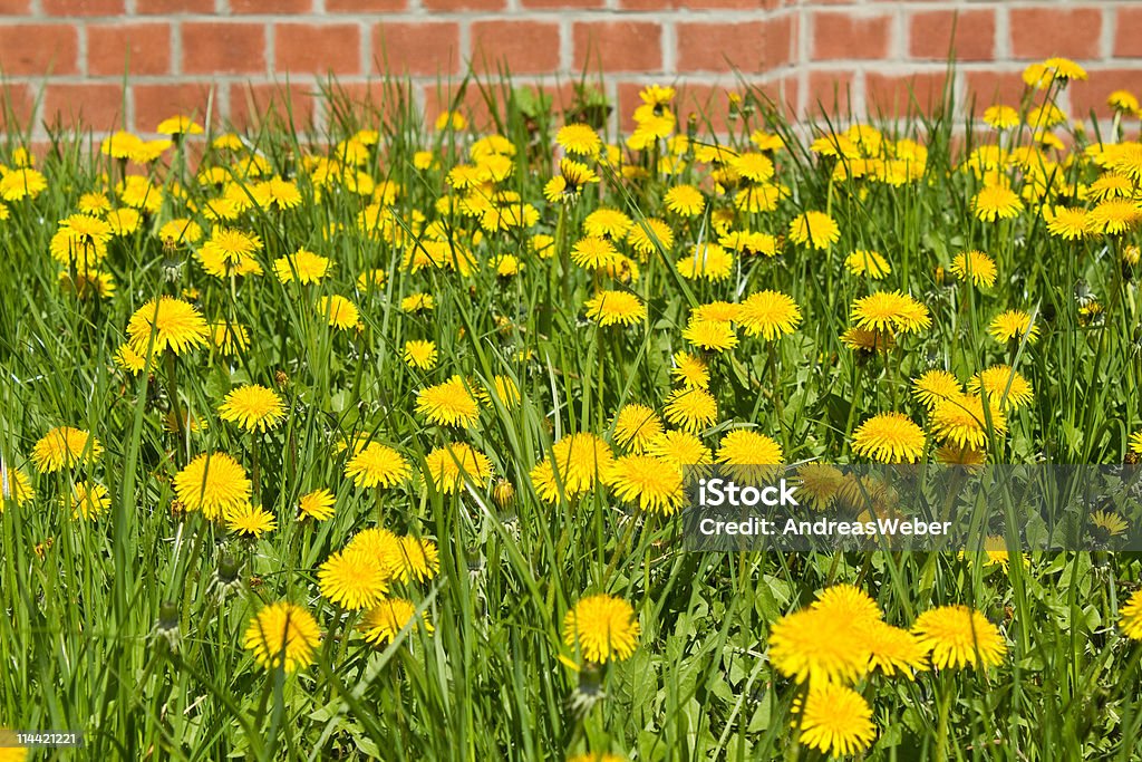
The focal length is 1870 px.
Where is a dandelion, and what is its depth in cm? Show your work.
Pixel: (816, 648)
Edges: (770, 635), (868, 662)
Span in pixels = √((868 - 770)² + (662 - 635)²) = 102 px
Real span ≈ 4.4 cm
Depth = focal length × real span / span in pixels = 1870 × 4.4 / 102 = 80.7 cm
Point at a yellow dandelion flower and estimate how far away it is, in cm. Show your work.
Pixel: (959, 637)
Edges: (913, 624), (1006, 652)
Span in pixels = √((1006 - 913)² + (652 - 624)²) = 97 px
Real span ≈ 4.4 cm
Depth = focal length × real span / span in pixels = 1870 × 4.4 / 97 = 84.8 cm
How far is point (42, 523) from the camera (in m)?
1.065
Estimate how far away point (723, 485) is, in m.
1.052
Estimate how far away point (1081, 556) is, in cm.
107.4
